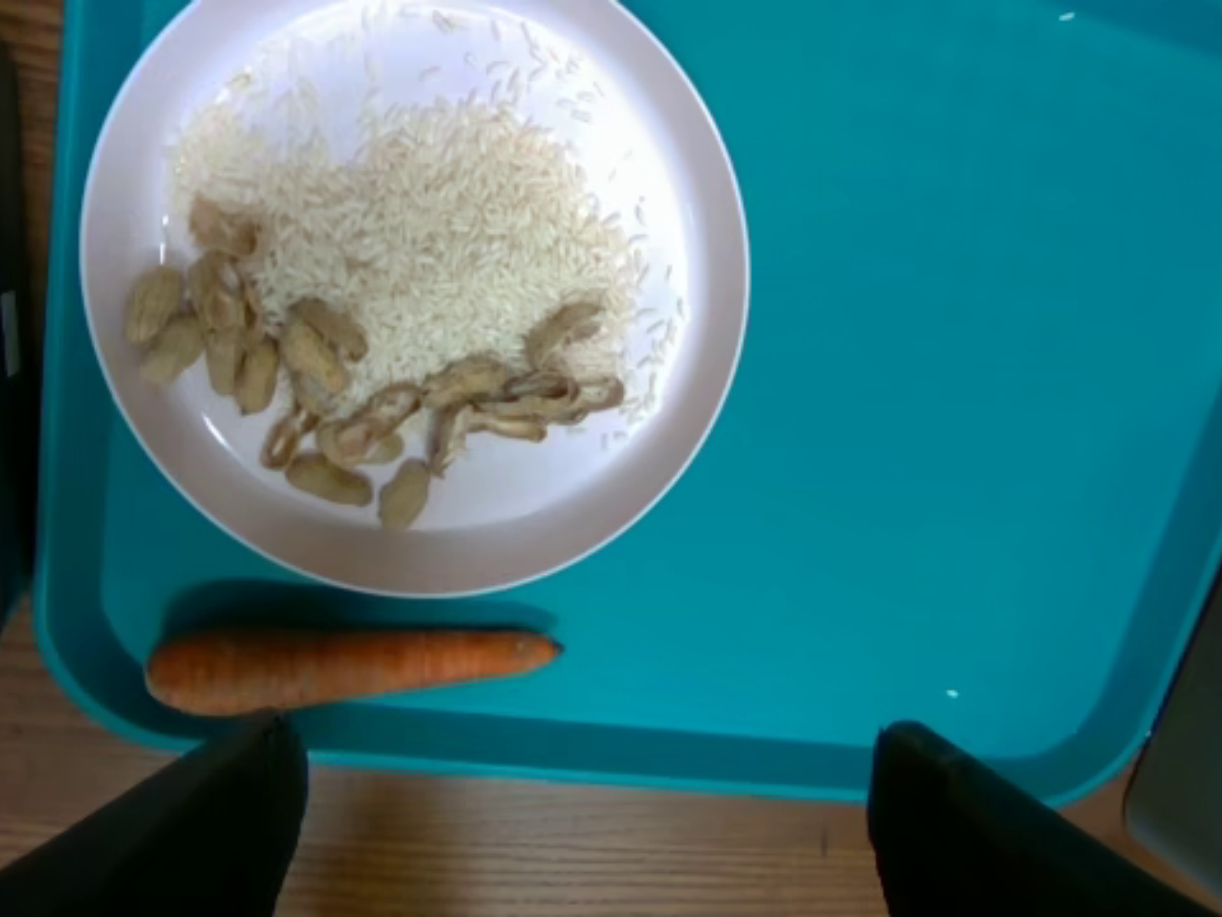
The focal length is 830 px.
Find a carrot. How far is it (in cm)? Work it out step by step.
Location: (222, 673)
Opposite edges: (148, 672), (523, 672)
Size in pixels = 523 - 148 = 375 px
Actual size ≈ 11.6 cm
Distance from the camera = focal length × actual size / size in pixels = 830 × 11.6 / 375 = 25.7 cm
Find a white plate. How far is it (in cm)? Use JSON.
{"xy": [533, 505], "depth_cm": 27.4}
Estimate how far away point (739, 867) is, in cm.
34.0
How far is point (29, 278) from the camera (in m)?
0.23
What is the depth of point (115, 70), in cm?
21.8
